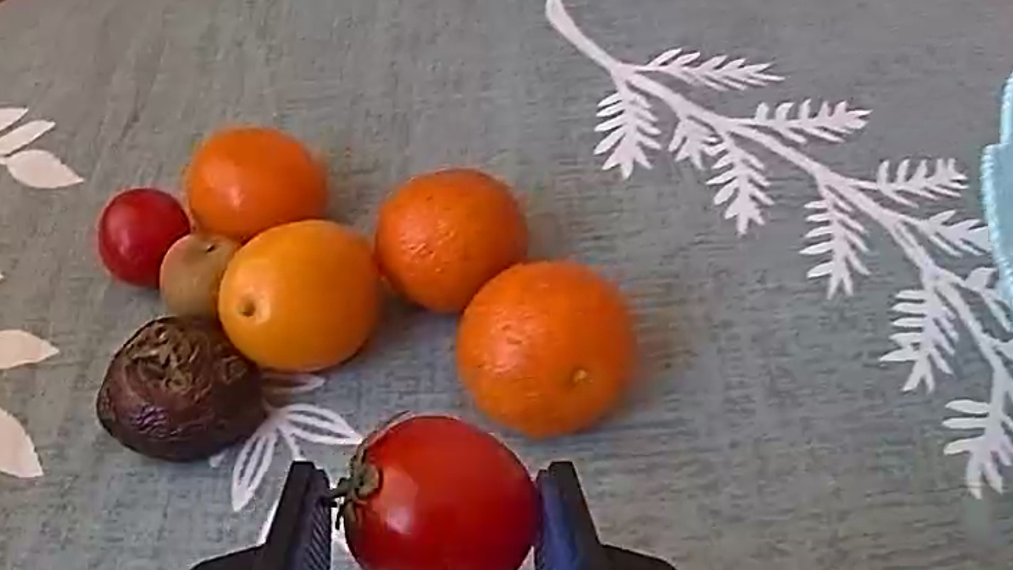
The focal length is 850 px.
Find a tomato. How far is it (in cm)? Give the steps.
Position in the image: (442, 506)
Opposite edges: (355, 458), (519, 568)
Size in the image = √((519 − 355)² + (568 − 458)²) = 197 px
Physical size ≈ 2.8 cm
Depth = focal length × physical size ÷ size in the image = 850 × 2.8 ÷ 197 = 12.1 cm
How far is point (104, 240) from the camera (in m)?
0.238
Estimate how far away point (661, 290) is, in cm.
22.1
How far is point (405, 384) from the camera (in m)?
0.212
